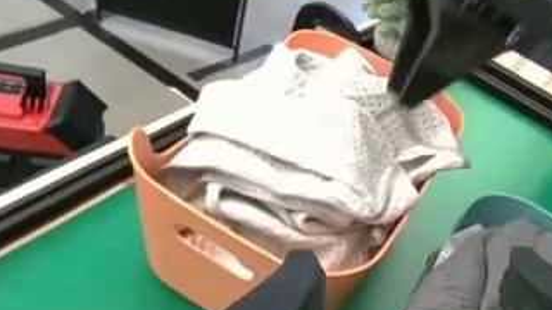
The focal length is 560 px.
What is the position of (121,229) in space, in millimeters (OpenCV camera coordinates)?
(-124, 63, 481)

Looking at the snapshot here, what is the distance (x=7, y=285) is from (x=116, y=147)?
162 millimetres

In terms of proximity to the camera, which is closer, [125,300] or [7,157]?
[125,300]

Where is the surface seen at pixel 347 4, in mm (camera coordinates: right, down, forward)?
(391, -800, 2983)

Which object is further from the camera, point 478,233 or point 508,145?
point 508,145

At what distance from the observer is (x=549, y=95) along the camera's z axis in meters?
0.802

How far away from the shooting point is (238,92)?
1.398ft

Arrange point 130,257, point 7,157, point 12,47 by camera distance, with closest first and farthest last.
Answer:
point 130,257 < point 7,157 < point 12,47

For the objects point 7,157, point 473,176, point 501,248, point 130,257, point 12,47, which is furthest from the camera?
point 12,47

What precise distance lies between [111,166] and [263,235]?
197mm

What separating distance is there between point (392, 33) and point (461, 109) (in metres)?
0.139

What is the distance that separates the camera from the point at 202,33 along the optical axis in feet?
7.815

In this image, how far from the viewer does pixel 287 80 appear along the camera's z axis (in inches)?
17.10

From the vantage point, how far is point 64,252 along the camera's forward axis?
455mm

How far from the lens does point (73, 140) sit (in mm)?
1268

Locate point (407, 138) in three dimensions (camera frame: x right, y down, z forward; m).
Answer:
(0.109, -0.013, 0.448)

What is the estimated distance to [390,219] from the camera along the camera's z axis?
14.60 inches

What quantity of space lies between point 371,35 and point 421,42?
0.401 metres

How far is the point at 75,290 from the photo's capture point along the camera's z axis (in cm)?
43.1

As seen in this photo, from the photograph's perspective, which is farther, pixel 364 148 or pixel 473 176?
pixel 473 176

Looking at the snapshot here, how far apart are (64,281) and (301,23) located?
49.7cm

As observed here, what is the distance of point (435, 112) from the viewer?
46.7 centimetres

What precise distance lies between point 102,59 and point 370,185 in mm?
1951
